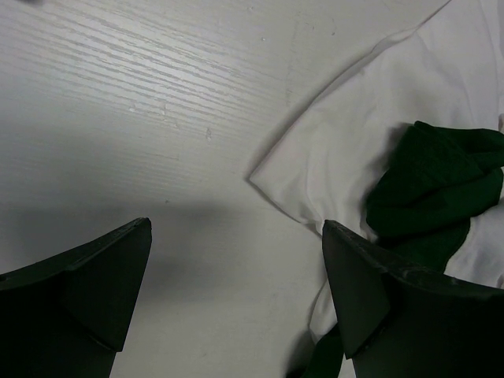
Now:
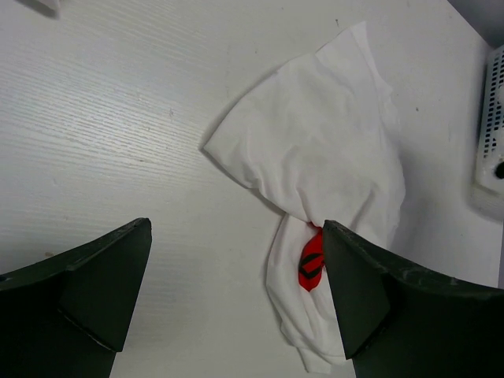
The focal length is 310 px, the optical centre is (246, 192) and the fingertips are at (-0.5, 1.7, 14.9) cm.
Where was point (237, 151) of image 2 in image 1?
[294, 185]
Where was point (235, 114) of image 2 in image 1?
[295, 134]
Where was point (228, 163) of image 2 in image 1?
[281, 200]
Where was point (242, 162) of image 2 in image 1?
[299, 200]
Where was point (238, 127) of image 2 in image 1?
[298, 152]
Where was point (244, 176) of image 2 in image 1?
[299, 213]
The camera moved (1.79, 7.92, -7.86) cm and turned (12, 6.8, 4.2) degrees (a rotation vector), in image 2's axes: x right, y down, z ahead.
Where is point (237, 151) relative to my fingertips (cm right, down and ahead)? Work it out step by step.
Same point in image 1: (294, 185)
Lens distortion: small
With the camera's turn undone = (294, 185) rotated by (-12, -6.8, -4.2) degrees = (259, 248)
Disparity in y = 248 - 151 = 97 px
Pixels from centre = 248 - 192 = 56 px
Depth = (focal length * move down - pixels from centre * move ahead) / disparity = (310 * 7.92 - 56 * (-7.86)) / 97 = (2455.2 - (-440.16)) / 97 = 2895.36 / 97 = 29.8 cm
Right of the camera = (x - centre x) * depth / focal length = (237 - 246) * 29.8 / 310 = -0.9 cm
Down from the camera = (y - centre y) * depth / focal length = (151 - 192) * 29.8 / 310 = -3.9 cm
From the fingertips = (right, down, depth) - fingertips = (-0.9, -3.9, 29.8) - (-0.5, 1.7, 14.9) = (-0.4, -5.6, 14.9) cm
Between the fingers? no
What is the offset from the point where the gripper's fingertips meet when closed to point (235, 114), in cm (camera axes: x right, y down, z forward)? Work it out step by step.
Same point in image 1: (295, 134)
Lens distortion: small
With the camera's turn undone = (295, 134) rotated by (-12, -6.8, -4.2) degrees = (255, 198)
Disparity in y = 198 - 114 = 84 px
Pixels from centre = 198 - 192 = 6 px
Depth = (focal length * move down - pixels from centre * move ahead) / disparity = (310 * 7.92 - 6 * (-7.86)) / 84 = (2455.2 - (-47.16)) / 84 = 2502.36 / 84 = 29.8 cm
Right of the camera = (x - centre x) * depth / focal length = (235 - 246) * 29.8 / 310 = -1.1 cm
Down from the camera = (y - centre y) * depth / focal length = (114 - 192) * 29.8 / 310 = -7.5 cm
From the fingertips = (right, down, depth) - fingertips = (-1.1, -7.5, 29.8) - (-0.5, 1.7, 14.9) = (-0.6, -9.2, 14.9) cm
Between the fingers? no
